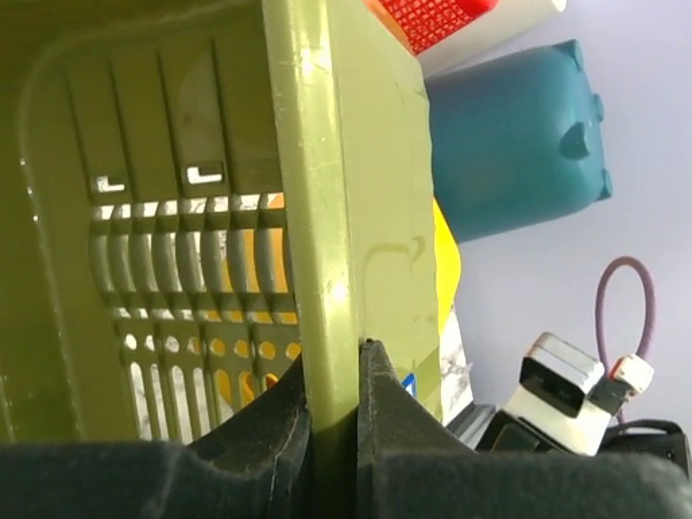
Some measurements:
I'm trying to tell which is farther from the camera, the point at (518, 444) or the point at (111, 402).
point at (518, 444)

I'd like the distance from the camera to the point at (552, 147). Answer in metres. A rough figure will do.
0.56

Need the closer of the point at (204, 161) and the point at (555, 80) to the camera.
point at (204, 161)

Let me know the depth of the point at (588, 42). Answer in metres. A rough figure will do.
0.76

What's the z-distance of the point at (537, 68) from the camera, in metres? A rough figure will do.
0.58

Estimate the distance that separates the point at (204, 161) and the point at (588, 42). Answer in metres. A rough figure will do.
0.73

